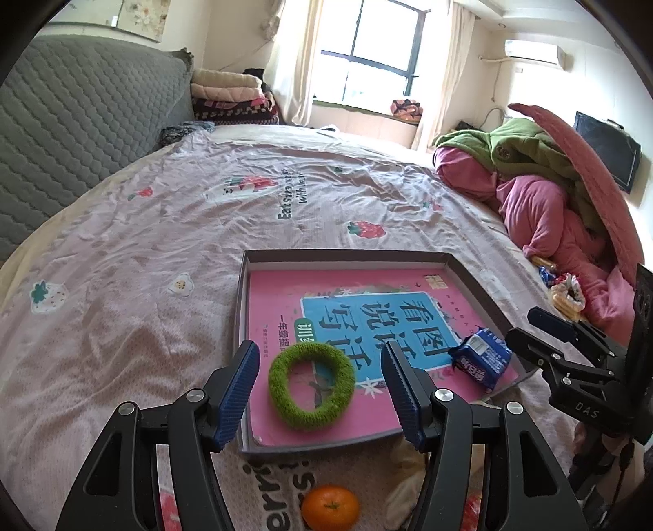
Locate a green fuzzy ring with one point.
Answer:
[311,385]

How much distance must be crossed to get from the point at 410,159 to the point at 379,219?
0.741 m

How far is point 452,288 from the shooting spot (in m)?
0.330

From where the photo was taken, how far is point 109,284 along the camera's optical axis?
0.224m

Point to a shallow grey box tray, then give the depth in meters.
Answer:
(347, 256), 0.324 meters

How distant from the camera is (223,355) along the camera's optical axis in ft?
0.677

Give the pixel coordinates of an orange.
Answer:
(331, 507)

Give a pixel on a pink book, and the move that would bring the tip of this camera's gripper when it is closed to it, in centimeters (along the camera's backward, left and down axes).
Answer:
(282,302), offset (-14.0, 4.4, -1.0)

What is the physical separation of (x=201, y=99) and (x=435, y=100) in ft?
8.005

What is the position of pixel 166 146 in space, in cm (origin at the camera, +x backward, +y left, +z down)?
(-82.9, 67.8, -58.2)

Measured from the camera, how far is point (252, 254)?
29.5 cm

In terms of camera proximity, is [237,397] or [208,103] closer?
[237,397]

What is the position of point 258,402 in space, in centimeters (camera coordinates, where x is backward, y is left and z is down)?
(-17.7, 5.0, 9.6)

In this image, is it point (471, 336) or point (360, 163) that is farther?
point (360, 163)

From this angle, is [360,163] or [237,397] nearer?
[237,397]

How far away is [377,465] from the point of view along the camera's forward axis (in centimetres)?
15.0

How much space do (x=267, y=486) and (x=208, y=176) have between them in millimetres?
582

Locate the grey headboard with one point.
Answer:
(74,135)

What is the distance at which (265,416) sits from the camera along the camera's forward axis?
168 mm

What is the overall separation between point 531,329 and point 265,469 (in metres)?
0.404

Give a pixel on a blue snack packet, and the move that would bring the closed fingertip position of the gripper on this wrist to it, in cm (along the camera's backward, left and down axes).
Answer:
(482,360), offset (-7.2, -15.7, 4.3)

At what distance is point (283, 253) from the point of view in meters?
0.303

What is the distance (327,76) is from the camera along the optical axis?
2.469 m
